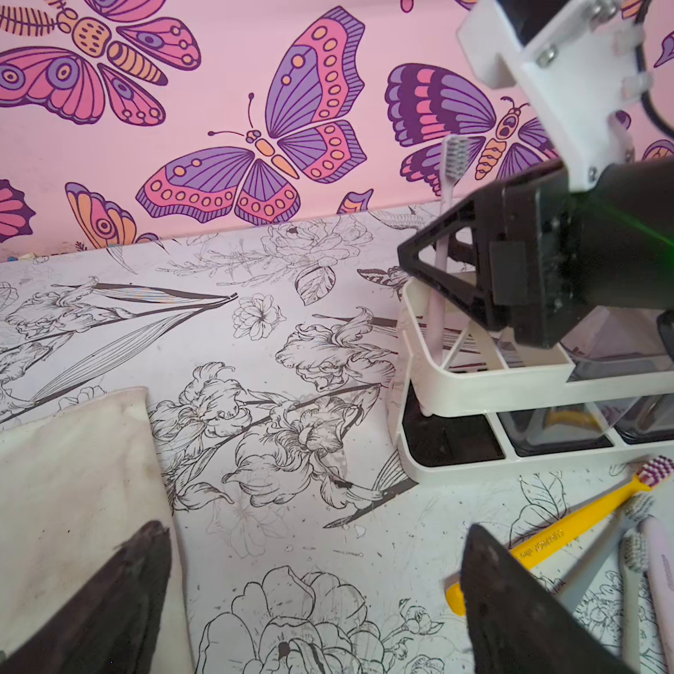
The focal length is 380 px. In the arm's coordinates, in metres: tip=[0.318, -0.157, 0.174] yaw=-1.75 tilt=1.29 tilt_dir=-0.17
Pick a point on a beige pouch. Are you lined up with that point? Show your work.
Beige pouch: at (57, 495)
Going straight down, the gripper lands at: (325, 662)
Gap right in the picture: about -0.187 m
Gap up in the picture: about 0.085 m
Picture right, in the arm's axes = (cos(yaw), sin(yaw)) = (cos(-1.75), sin(-1.75)) = (-0.178, -0.984)
Picture up, in the arm's axes = (-sin(yaw), cos(yaw)) = (0.984, -0.178)
Move = gap right * picture right + gap up * picture up = -0.187 * (-0.178, -0.984) + 0.085 * (0.984, -0.178) = (0.117, 0.169) m
Target = tip + move = (0.318, -0.157) + (0.117, 0.169) = (0.435, 0.012) m
Distance to move = sqrt(0.117^2 + 0.169^2) = 0.206 m
Lined up (within 0.02 m)? 0.206 >= 0.02, so no
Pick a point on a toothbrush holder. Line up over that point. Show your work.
Toothbrush holder: at (454, 466)
Going straight down, the gripper lands at: (325, 662)
Gap right in the picture: about 0.090 m
Gap up in the picture: about 0.093 m
Picture right, in the arm's axes = (cos(yaw), sin(yaw)) = (cos(-1.75), sin(-1.75)) = (-0.178, -0.984)
Picture up, in the arm's axes = (-sin(yaw), cos(yaw)) = (0.984, -0.178)
Move = gap right * picture right + gap up * picture up = 0.090 * (-0.178, -0.984) + 0.093 * (0.984, -0.178) = (0.075, -0.105) m
Target = tip + move = (0.318, -0.157) + (0.075, -0.105) = (0.393, -0.262) m
Distance to move = sqrt(0.075^2 + (-0.105)^2) = 0.129 m
Lined up before the move (within 0.02 m)? 0.129 >= 0.02, so no
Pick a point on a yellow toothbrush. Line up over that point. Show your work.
Yellow toothbrush: at (583, 519)
Going straight down, the gripper lands at: (325, 662)
Gap right in the picture: about 0.168 m
Gap up in the picture: about 0.065 m
Picture right, in the arm's axes = (cos(yaw), sin(yaw)) = (cos(-1.75), sin(-1.75)) = (-0.178, -0.984)
Picture up, in the arm's axes = (-sin(yaw), cos(yaw)) = (0.984, -0.178)
Move = gap right * picture right + gap up * picture up = 0.168 * (-0.178, -0.984) + 0.065 * (0.984, -0.178) = (0.034, -0.177) m
Target = tip + move = (0.318, -0.157) + (0.034, -0.177) = (0.352, -0.334) m
Distance to move = sqrt(0.034^2 + (-0.177)^2) = 0.180 m
Lined up before the move (within 0.02 m)? 0.180 >= 0.02, so no
